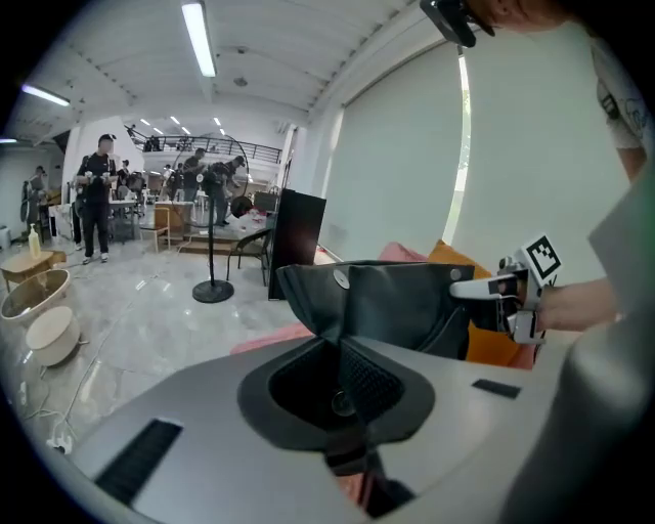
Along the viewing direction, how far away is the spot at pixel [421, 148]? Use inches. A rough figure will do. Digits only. 31
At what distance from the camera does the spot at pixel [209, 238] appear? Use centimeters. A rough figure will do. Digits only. 117
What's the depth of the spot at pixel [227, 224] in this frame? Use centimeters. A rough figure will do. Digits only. 317
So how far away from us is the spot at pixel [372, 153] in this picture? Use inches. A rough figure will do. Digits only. 47
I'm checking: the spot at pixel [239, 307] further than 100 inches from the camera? No.
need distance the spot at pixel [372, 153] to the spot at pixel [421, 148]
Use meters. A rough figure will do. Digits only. 0.54
